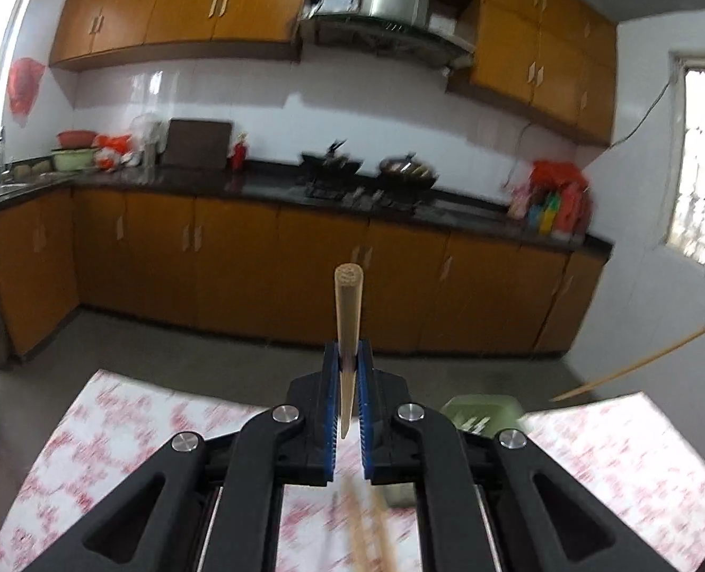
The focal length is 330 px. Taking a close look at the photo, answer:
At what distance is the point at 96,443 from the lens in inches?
11.31

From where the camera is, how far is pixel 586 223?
1.681 m

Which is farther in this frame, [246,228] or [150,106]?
[150,106]

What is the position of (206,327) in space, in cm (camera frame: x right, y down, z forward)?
(-71.8, 20.9, 149.4)

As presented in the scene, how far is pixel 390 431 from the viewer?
75 mm

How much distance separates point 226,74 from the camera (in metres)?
1.483

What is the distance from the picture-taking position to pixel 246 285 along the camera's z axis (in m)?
1.420

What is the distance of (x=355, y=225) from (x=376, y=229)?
3.56 inches

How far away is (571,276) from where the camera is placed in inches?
61.84

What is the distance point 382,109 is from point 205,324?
1497mm

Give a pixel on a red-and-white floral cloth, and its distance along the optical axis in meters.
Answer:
[138,443], 0.320 meters

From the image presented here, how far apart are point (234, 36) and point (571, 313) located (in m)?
2.386

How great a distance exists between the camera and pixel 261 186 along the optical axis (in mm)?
1399

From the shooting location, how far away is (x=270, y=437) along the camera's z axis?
0.069 m

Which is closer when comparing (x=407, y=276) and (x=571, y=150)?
(x=407, y=276)

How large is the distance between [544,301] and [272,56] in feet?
6.603

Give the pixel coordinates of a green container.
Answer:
[482,413]

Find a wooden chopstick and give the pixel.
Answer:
(348, 315)

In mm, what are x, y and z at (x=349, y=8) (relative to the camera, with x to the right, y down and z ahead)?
(-14, -1564, 1358)

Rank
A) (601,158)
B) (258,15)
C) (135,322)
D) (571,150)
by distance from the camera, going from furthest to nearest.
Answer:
(571,150)
(601,158)
(135,322)
(258,15)
